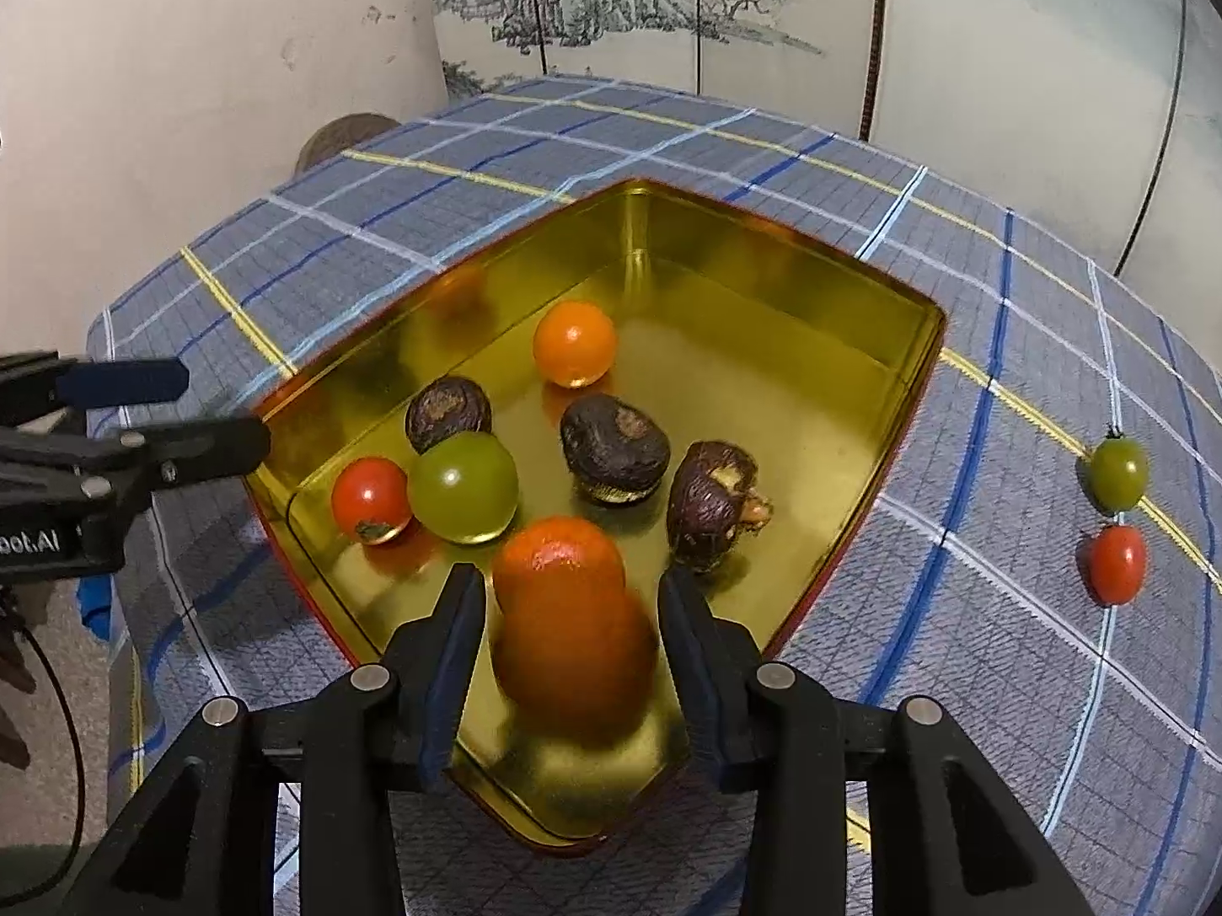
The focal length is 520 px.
Q1. Sorting the image centre and the red tomato at (369,502) by x ascending, which comes first, the centre or the object?
A1. the object

Q2. Imagine arms parked at each side of the frame. Which arm, left or right, would need to stretch less to reach the red tomato at (369,502)?
A2. left

